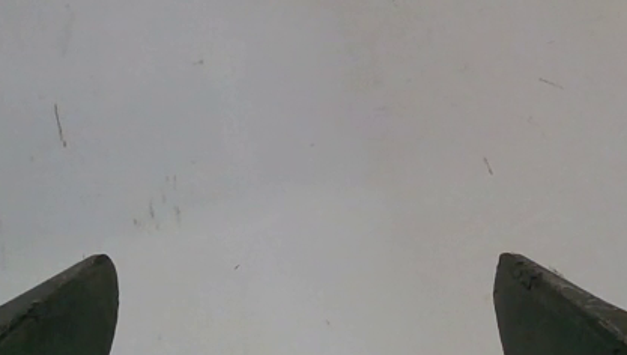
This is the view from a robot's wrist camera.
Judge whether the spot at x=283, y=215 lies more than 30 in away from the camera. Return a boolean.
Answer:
false
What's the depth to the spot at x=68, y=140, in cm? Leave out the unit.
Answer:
35.0
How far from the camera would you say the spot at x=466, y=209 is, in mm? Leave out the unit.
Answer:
363
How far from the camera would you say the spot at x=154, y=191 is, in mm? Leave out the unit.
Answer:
348
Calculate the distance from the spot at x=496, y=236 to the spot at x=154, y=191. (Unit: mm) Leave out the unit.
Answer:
191
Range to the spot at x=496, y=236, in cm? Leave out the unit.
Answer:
36.1
